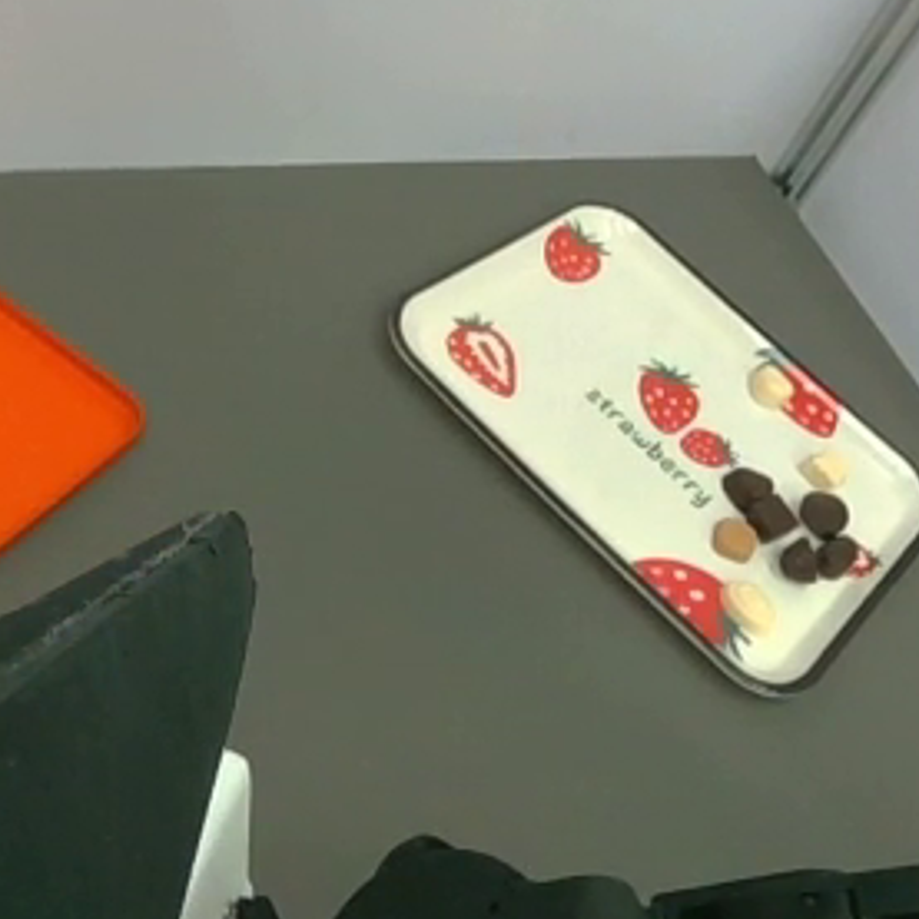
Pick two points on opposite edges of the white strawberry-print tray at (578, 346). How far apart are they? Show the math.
True span ≈ 35.1 cm
Edge pixels: (492, 253), (860, 612)
Span in pixels = √((860 - 492)² + (612 - 253)²) = 514 px
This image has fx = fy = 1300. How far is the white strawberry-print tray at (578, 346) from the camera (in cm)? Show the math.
Distance = focal length · true span / span in pixels = 1300 · 35.1 / 514 = 88.8 cm
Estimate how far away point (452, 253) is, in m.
0.906
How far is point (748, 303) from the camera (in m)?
1.013
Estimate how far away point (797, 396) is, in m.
0.954
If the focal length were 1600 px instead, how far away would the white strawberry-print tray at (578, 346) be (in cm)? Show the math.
Distance = focal length · true span / span in pixels = 1600 · 35.1 / 514 = 109.3 cm
